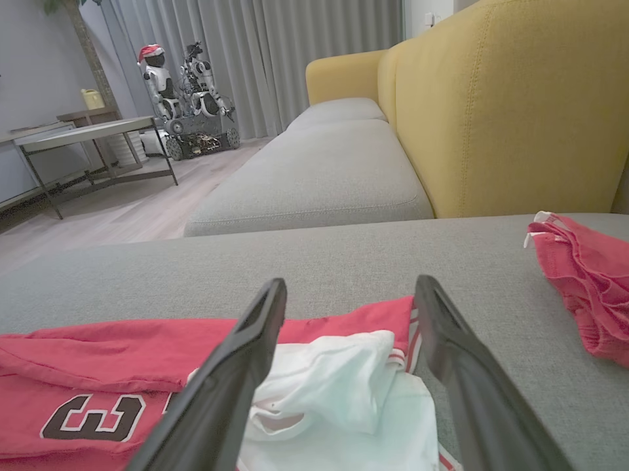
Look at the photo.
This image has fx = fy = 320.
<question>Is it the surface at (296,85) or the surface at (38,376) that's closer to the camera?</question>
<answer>surface at (38,376)</answer>
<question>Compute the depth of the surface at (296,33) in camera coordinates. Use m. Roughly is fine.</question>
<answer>3.47</answer>
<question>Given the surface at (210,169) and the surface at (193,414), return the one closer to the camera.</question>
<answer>surface at (193,414)</answer>
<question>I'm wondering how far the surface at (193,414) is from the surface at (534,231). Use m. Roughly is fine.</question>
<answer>0.32</answer>
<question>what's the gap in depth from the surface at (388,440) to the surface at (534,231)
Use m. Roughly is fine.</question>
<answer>0.11</answer>
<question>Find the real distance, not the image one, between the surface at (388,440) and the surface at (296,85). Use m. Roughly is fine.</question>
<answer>3.92</answer>
